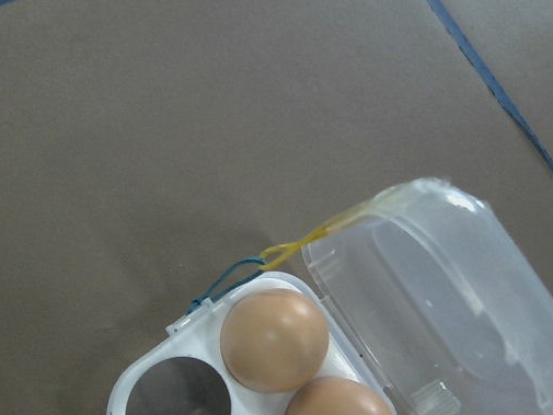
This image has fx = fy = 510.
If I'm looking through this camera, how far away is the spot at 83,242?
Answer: About 231 mm.
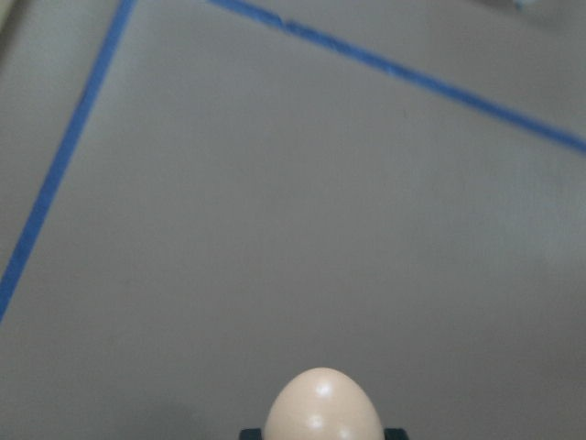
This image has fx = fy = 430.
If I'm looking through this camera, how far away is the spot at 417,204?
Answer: About 306 mm.
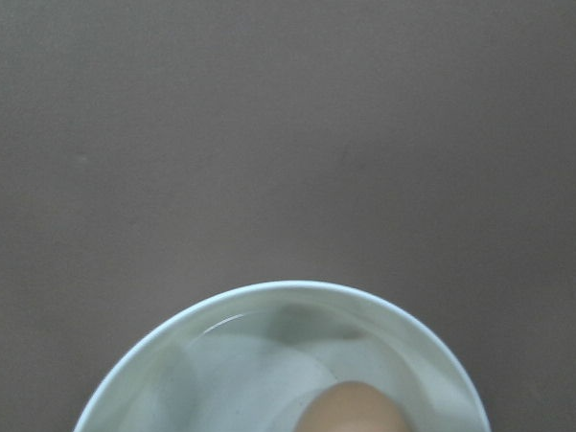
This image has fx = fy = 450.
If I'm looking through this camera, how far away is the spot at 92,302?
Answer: About 152 mm.
